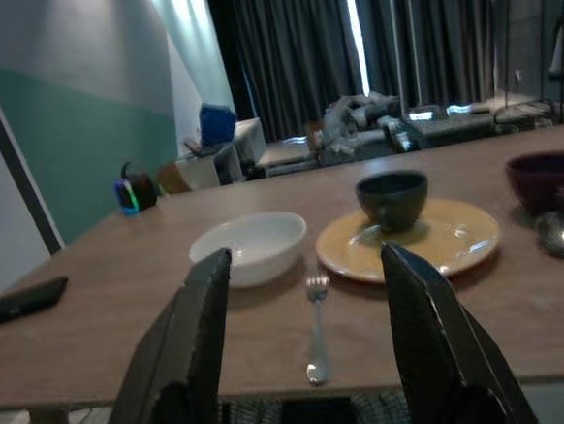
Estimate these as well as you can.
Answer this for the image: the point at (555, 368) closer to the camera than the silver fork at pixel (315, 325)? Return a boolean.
True
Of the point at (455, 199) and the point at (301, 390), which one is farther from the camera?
point at (455, 199)
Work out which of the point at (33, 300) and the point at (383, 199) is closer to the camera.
point at (383, 199)
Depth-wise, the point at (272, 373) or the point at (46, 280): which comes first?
point at (272, 373)
